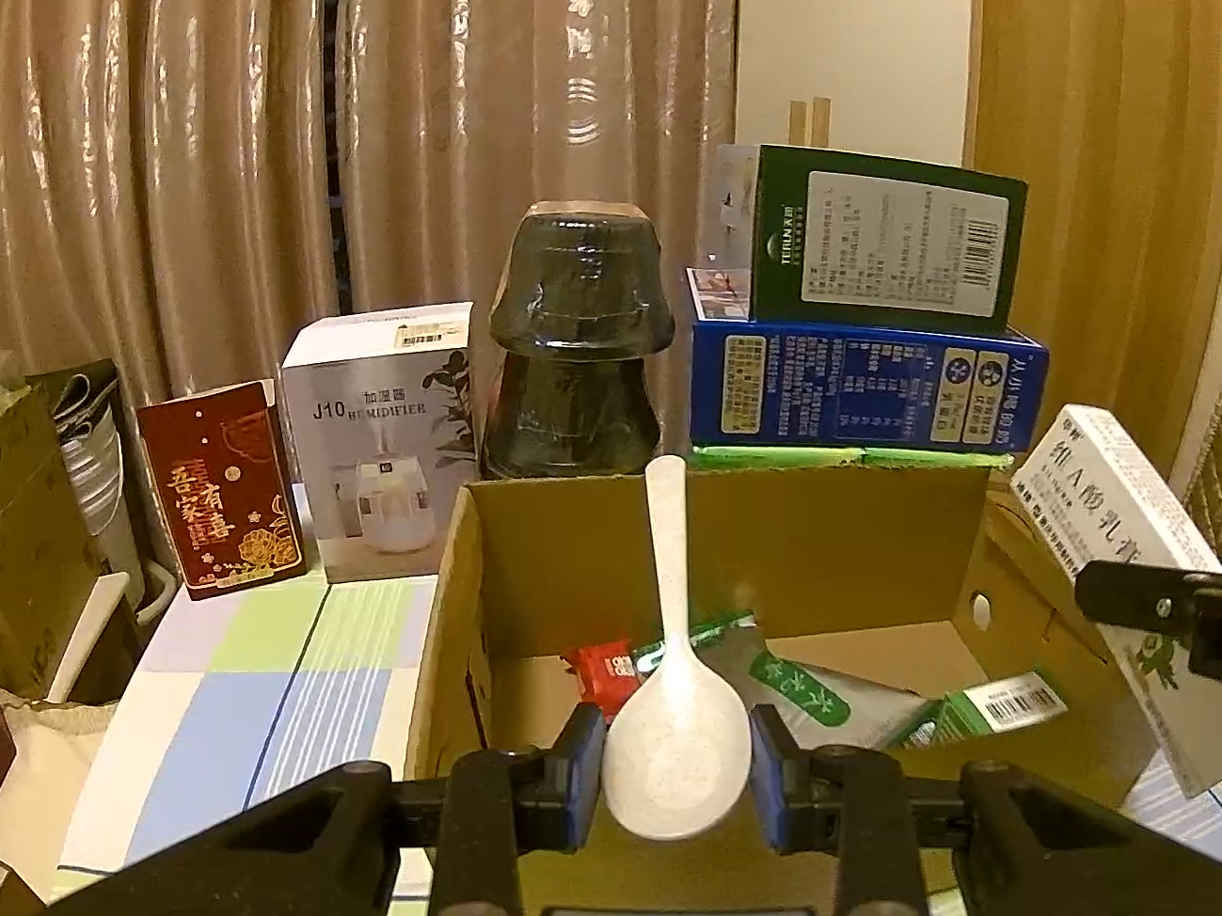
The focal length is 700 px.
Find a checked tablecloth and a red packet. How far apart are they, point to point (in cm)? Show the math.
Checked tablecloth: pixel (250, 666), depth ≈ 42.3 cm
Red packet: pixel (604, 668), depth ≈ 41.5 cm
Offset in the image plane ≈ 25.6 cm
Depth offset = 42.3 − 41.5 = 0.8 cm
Distance = √(offset in the image plane² + depth offset²) = √(25.6² + 0.8²) = 25.6 cm
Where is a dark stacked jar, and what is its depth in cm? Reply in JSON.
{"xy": [581, 347], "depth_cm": 42.5}
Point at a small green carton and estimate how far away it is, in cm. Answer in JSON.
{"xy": [1000, 703], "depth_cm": 26.3}
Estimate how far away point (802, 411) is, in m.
0.503
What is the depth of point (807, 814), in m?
0.100
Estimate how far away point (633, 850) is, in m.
0.234
